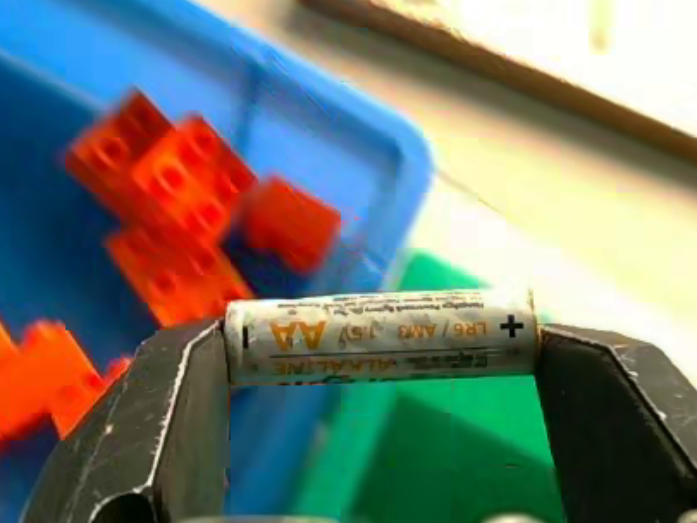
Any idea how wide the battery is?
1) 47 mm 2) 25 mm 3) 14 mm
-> 3) 14 mm
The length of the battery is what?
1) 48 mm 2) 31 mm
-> 1) 48 mm
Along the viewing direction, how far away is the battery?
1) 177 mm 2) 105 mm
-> 2) 105 mm
